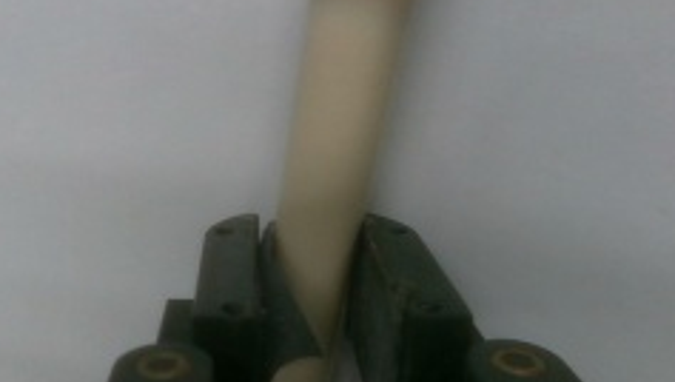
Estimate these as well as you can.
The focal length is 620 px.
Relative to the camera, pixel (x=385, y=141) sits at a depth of 0.11m.
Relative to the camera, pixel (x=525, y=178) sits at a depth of 0.12m.
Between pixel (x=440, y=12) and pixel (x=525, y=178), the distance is 0.03m.
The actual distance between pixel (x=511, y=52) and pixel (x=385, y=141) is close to 0.03m.
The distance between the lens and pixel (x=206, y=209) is 0.12m.
